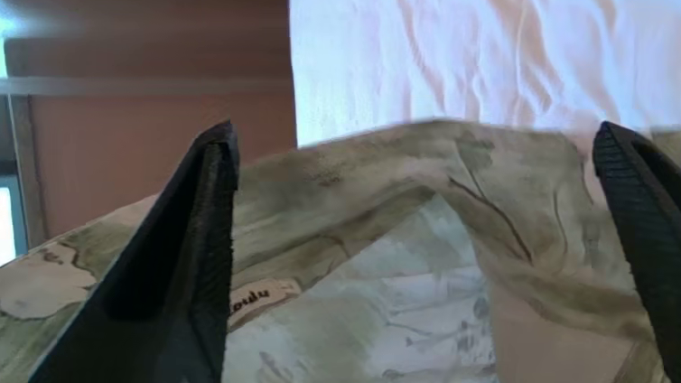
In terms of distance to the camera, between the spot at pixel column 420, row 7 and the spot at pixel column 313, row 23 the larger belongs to the spot at pixel column 313, row 23.
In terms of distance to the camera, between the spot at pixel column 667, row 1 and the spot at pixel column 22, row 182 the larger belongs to the spot at pixel column 22, row 182.
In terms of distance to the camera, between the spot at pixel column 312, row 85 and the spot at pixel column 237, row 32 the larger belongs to the spot at pixel column 237, row 32.
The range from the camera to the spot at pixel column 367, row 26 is 65.0 cm.
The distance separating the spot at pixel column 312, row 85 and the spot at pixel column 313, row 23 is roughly 8.5 cm.
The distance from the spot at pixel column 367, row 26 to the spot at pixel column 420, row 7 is 12.4 cm.
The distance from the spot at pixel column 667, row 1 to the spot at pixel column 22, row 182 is 142.2 cm.
